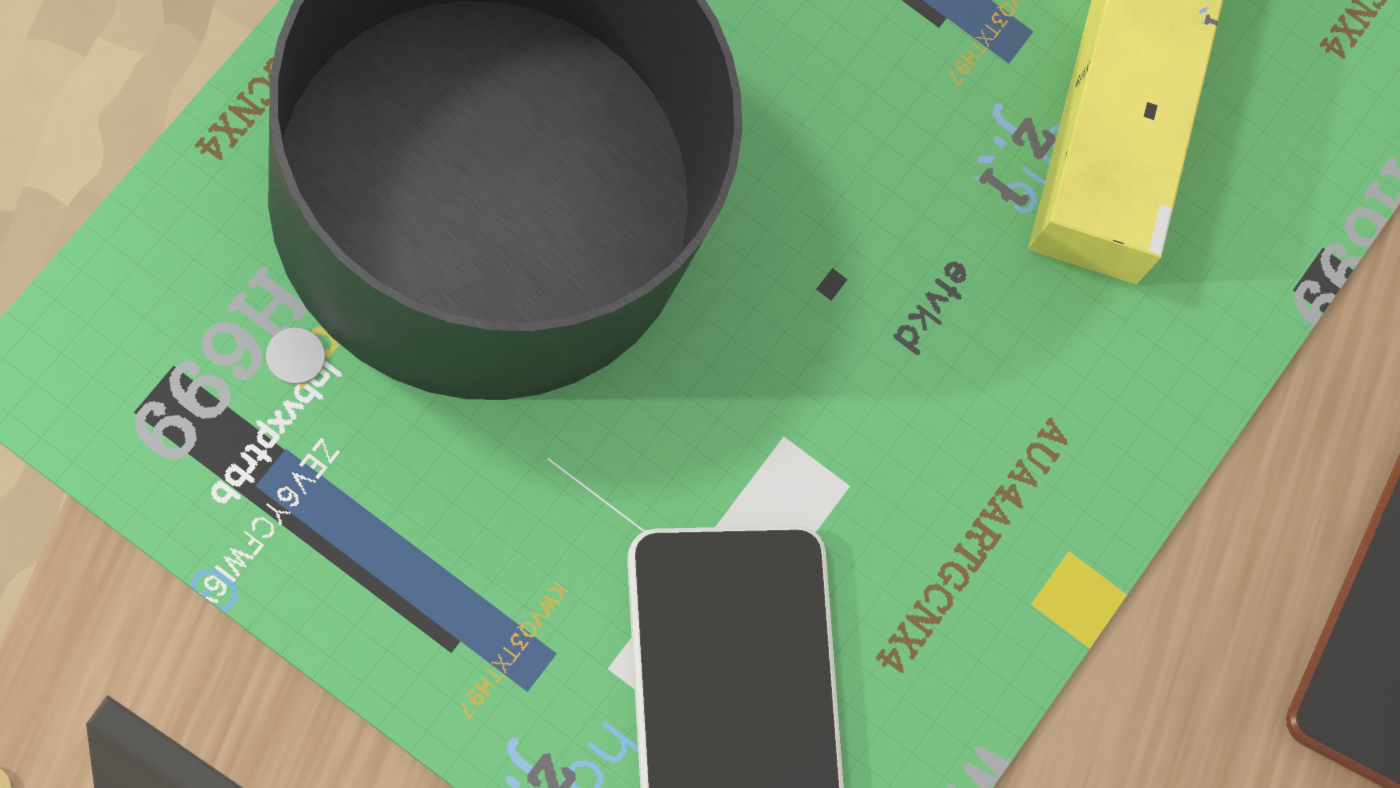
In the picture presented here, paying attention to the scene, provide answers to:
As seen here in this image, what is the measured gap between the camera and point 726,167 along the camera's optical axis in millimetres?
1140

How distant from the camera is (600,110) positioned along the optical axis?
1.231m

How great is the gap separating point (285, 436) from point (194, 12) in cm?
83.5

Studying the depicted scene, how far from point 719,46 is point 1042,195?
0.565 ft

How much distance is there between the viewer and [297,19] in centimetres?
113.1

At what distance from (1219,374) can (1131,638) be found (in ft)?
0.375

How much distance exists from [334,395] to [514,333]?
108 mm

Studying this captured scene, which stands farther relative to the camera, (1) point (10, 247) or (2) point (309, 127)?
(1) point (10, 247)

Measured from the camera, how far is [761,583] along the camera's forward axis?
3.881 feet

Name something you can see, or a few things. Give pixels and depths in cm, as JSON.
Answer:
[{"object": "coin", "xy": [295, 355], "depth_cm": 118.5}]

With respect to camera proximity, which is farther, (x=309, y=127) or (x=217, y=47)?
(x=217, y=47)

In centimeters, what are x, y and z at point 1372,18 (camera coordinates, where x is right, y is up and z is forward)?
(27.8, 15.5, 130.2)

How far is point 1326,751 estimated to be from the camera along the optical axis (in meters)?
1.204

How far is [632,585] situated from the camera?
1176 mm

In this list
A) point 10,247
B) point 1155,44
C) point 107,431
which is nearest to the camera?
point 107,431

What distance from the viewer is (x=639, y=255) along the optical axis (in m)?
1.217

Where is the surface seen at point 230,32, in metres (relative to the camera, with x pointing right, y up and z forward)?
(-0.291, 0.224, 1.958)

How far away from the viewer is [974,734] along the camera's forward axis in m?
1.188
